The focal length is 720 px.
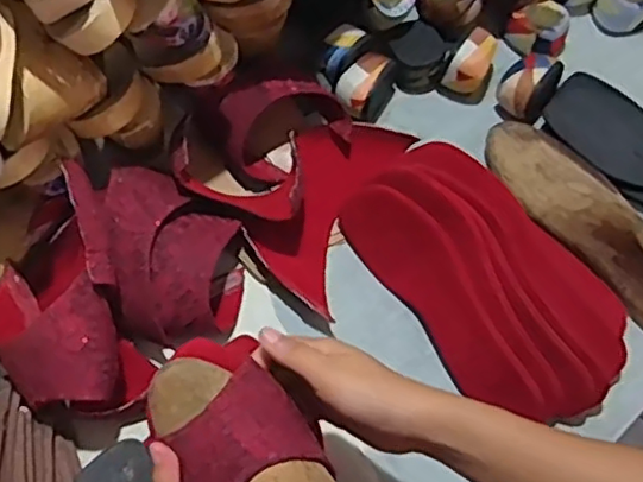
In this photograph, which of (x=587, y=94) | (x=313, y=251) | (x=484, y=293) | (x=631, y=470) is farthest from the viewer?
(x=587, y=94)

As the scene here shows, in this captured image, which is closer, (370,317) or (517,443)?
(517,443)

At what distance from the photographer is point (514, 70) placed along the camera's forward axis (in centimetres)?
68.5

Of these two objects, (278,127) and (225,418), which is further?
(278,127)

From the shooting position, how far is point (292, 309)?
62.4cm

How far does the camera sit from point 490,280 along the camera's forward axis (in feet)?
1.899

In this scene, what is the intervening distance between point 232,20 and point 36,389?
353 millimetres

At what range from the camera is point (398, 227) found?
60.7 centimetres

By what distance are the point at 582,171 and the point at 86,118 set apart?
42.4cm

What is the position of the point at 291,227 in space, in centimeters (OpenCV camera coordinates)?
(-2.7, -1.2, 63.4)

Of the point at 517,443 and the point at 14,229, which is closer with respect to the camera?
the point at 517,443

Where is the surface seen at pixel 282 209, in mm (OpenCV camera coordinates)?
(-34, -26, 605)

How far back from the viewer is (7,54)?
0.467 meters

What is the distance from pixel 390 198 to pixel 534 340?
159 millimetres

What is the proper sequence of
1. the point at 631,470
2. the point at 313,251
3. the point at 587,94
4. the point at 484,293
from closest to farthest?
the point at 631,470
the point at 484,293
the point at 313,251
the point at 587,94

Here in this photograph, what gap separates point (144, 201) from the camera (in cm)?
57.9

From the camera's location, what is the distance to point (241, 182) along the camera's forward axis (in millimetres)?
663

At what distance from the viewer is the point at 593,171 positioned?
2.179ft

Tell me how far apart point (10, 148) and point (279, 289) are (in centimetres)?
24.9

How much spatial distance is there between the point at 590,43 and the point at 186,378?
550 millimetres

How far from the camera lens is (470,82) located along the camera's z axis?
2.318ft

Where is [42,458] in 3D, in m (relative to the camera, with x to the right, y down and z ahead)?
(-0.213, 0.166, 0.532)

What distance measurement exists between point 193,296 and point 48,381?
0.126 meters
